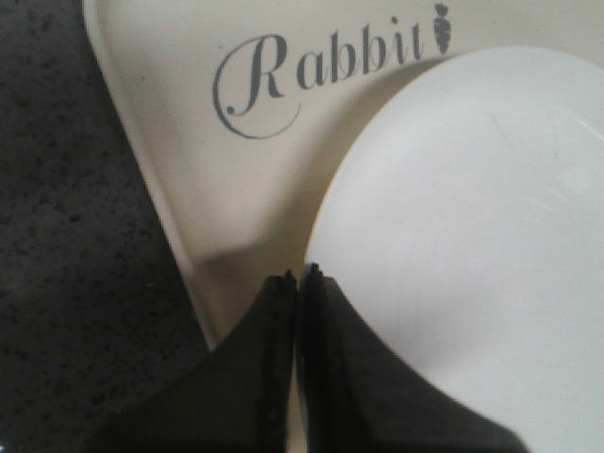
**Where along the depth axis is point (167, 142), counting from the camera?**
~13.5cm.

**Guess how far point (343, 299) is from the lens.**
~10.8cm.

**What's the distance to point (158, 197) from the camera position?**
~12.4cm.

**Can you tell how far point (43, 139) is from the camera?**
~12.6cm.

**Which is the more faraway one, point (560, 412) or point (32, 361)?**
Point (560, 412).

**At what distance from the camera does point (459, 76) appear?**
~16.7cm.

